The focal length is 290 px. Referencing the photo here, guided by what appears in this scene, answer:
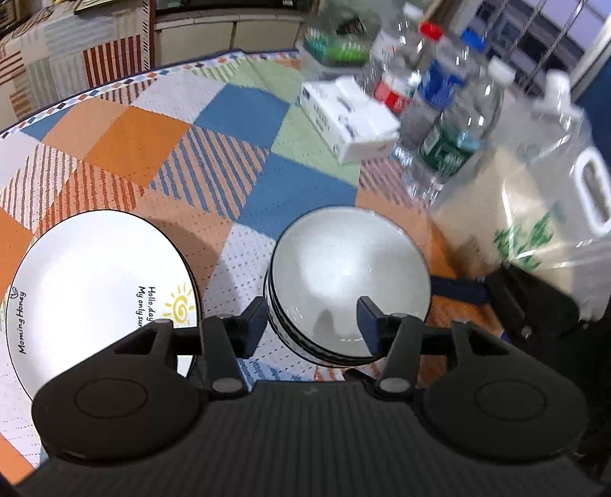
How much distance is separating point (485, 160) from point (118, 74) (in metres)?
1.312

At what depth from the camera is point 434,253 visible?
35.9cm

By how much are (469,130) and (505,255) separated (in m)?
0.149

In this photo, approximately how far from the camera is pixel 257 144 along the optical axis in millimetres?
371

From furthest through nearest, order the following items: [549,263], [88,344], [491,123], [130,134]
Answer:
[130,134] → [491,123] → [549,263] → [88,344]

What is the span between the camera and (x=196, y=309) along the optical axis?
8.01 inches

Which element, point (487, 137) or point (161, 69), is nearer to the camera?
point (487, 137)

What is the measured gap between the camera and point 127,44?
0.771m

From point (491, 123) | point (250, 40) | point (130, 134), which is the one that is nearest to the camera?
point (491, 123)

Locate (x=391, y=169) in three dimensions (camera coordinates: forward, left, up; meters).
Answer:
(0.414, -0.126, 0.102)

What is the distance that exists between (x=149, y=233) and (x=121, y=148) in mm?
182

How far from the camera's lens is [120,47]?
75.9 centimetres

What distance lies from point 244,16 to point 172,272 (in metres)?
1.248

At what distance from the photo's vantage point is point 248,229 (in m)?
0.308

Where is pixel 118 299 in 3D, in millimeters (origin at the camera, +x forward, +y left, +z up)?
(212, 173, -57)

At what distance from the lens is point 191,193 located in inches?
12.19

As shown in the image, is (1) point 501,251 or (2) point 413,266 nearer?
(2) point 413,266

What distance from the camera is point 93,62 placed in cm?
73.0

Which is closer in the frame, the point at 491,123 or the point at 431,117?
the point at 491,123

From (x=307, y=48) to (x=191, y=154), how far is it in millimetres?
294

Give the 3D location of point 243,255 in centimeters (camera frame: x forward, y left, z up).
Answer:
(29.3, 6.8, -1.9)

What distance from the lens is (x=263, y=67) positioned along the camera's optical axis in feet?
1.555

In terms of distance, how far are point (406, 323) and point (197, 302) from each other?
0.169 metres
